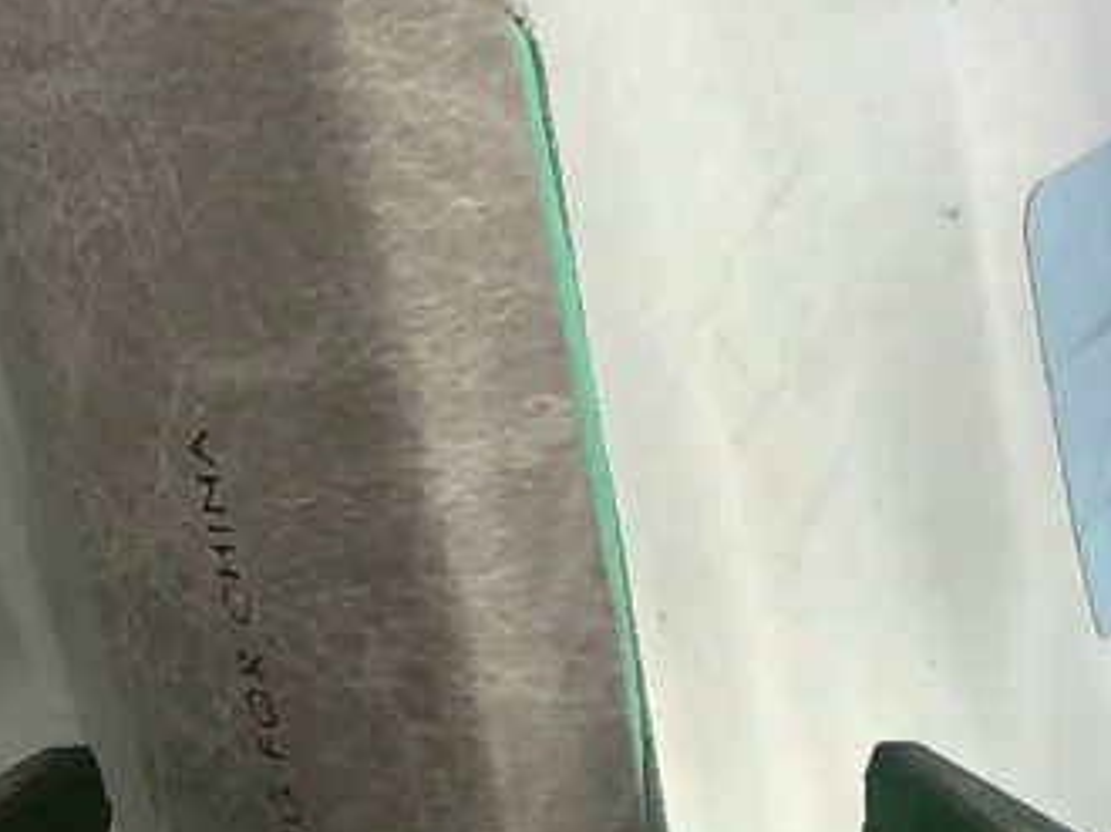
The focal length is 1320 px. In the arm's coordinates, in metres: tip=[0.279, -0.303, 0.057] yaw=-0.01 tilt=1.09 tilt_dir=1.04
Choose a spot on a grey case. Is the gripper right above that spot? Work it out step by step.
Grey case: pixel (244, 92)
Where the gripper would land: (249, 742)
Gap right in the picture ≈ -0.044 m
Gap up in the picture ≈ 0.060 m
Picture right, in the arm's axes = (cos(yaw), sin(yaw)) = (cos(-0.01), sin(-0.01)) = (1.000, -0.010)
Picture up, in the arm's axes = (-sin(yaw), cos(yaw)) = (0.010, 1.000)
Move = gap right × picture right + gap up × picture up = -0.044 × (1.000, -0.010) + 0.060 × (0.010, 1.000) = (-0.043, 0.060) m
New position = tip + move = (0.279, -0.303) + (-0.043, 0.060) = (0.236, -0.243) m
Distance to move = √((-0.043)² + 0.060²) = 0.074 m
Lined up (within 0.02 m)? 0.074 ≥ 0.02, so no
